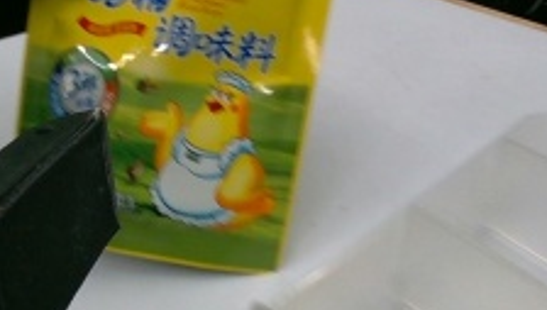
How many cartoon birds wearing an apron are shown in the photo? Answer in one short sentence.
There is one cartoon bird wearing an apron.
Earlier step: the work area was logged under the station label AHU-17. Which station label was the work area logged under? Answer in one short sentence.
The work area was logged under AHU-17.
How far does the point at [242, 264] sit from the pouch @ [186, 62], in metres? Tell me briefly.
They're about 0.106 metres apart.
What's the z-distance of the point at [347, 118] from the camera, in metres? Tell me briefly.
Close to 0.393 metres.
So how far away from us is the pouch @ [186, 62] in this picture, in metres? Tell me briefly.
0.256 metres or so.
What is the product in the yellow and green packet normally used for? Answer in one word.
Seasoning
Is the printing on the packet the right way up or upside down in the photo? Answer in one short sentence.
The printing is the right way up.
